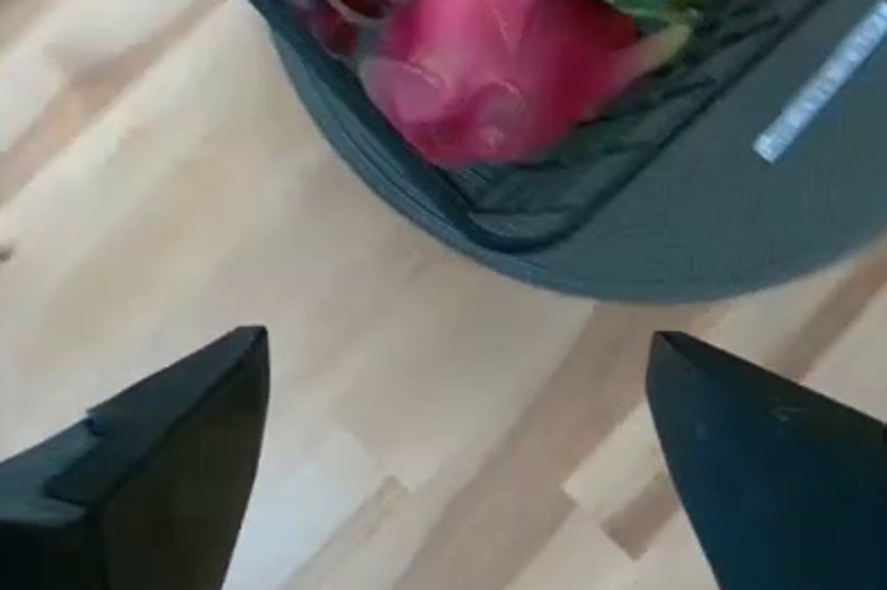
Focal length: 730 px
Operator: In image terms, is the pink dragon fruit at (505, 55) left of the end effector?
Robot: No.
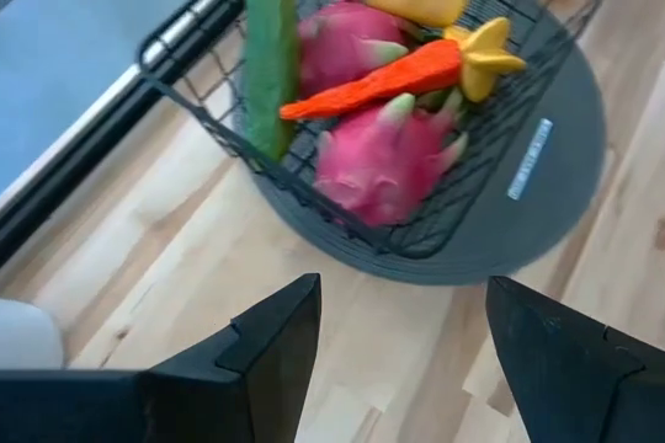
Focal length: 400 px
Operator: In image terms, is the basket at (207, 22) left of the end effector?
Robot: Yes.
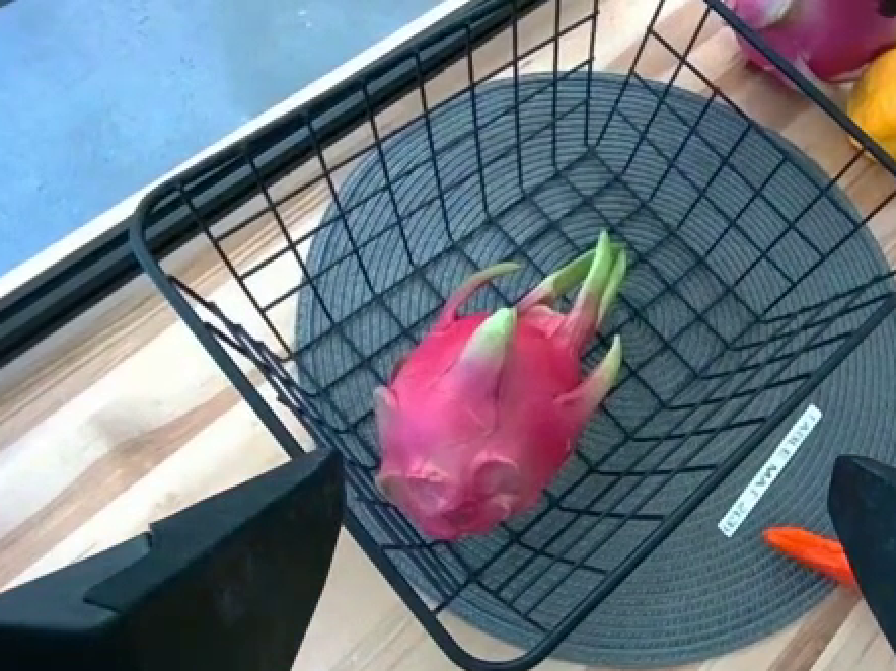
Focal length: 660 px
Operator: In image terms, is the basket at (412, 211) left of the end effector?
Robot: Yes.
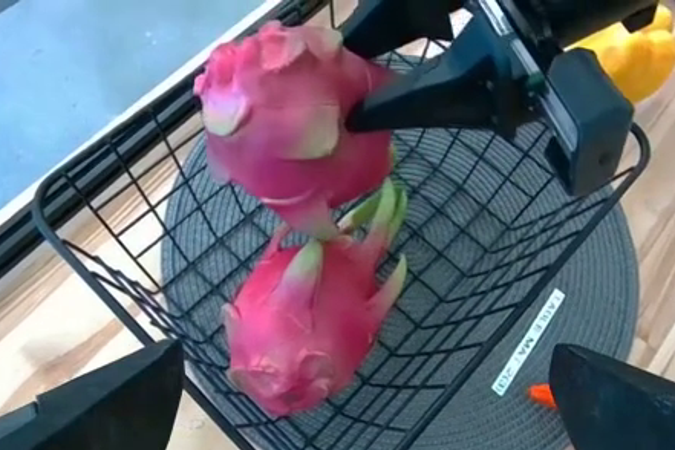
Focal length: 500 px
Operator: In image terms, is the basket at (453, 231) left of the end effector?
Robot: No.
